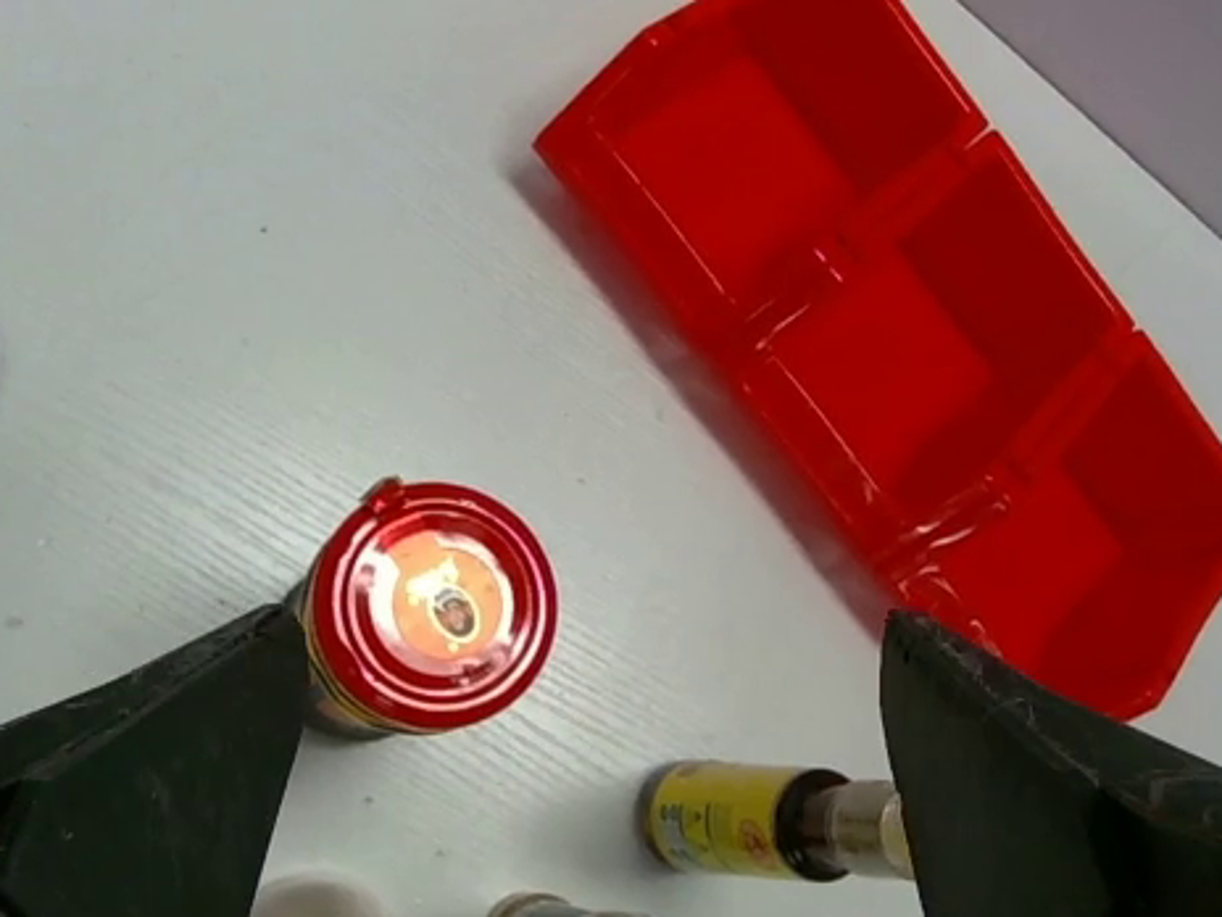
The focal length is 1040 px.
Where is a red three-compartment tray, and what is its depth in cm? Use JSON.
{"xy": [812, 191], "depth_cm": 53.6}
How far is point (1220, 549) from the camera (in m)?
0.506
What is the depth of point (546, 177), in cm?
47.3
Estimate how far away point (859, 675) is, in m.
0.484
